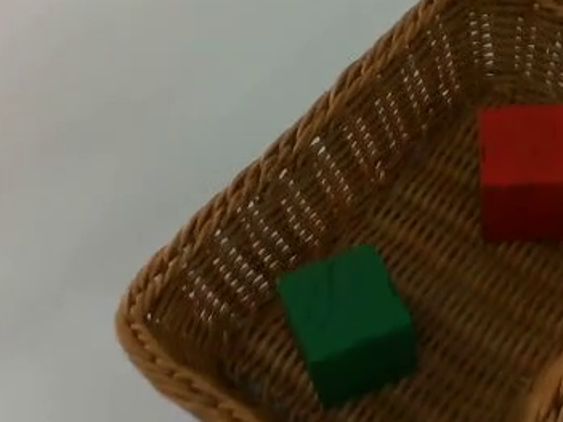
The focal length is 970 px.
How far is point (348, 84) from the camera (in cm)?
49.5
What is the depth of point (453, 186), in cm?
52.3
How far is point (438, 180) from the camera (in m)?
0.527
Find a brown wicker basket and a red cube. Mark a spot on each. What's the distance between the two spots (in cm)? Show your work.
Brown wicker basket: pixel (525, 326), depth: about 47.8 cm
Red cube: pixel (533, 151), depth: about 46.6 cm
Offset across the image: about 8.4 cm
Depth offset = 47.8 - 46.6 = 1.2 cm
Distance = sqrt(offset across the image^2 + depth offset^2) = sqrt(8.4^2 + 1.2^2) = 8.5 cm
